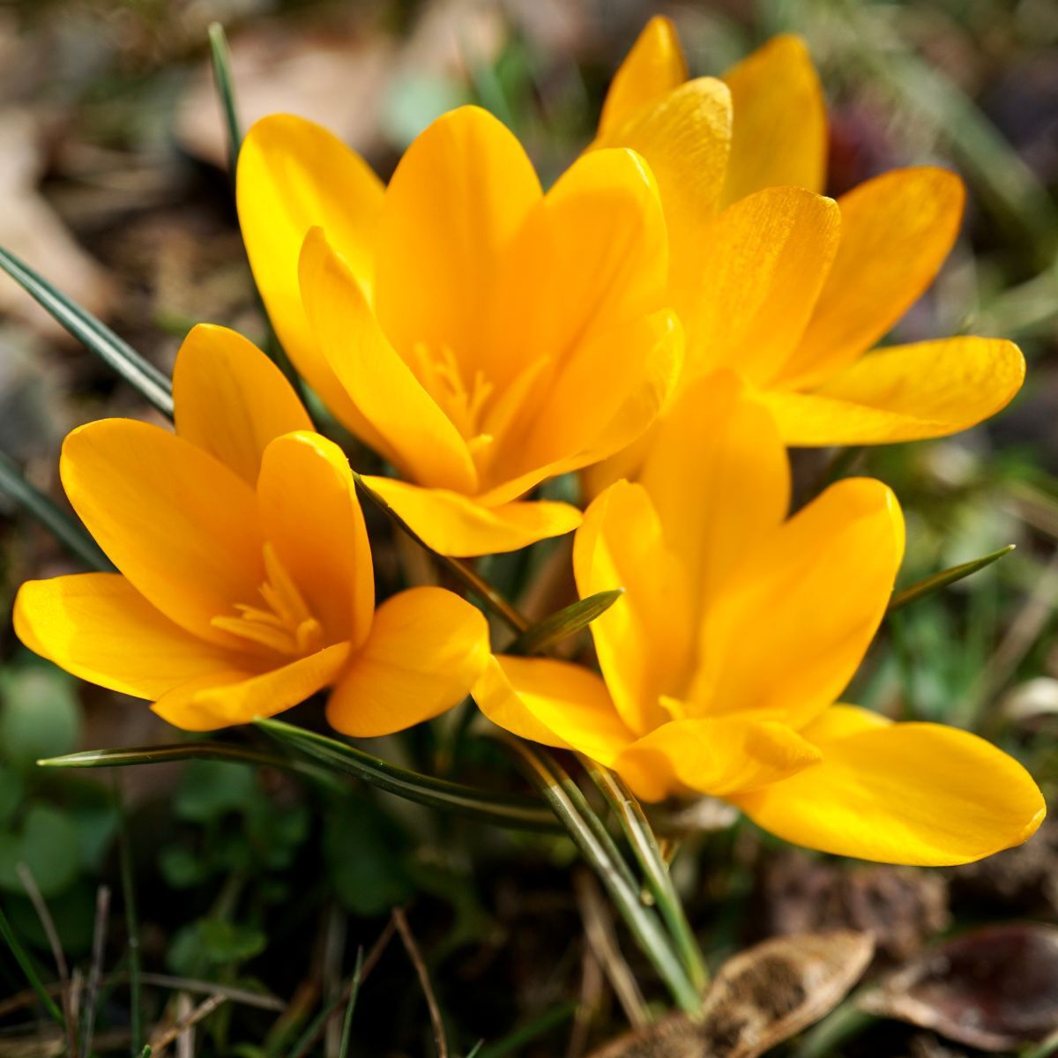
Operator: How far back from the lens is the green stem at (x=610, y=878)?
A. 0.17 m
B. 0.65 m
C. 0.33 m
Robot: A
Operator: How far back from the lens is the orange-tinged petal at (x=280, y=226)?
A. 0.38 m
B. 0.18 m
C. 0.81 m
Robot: B
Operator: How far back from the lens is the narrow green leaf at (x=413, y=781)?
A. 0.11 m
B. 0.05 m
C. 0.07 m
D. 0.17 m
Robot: D
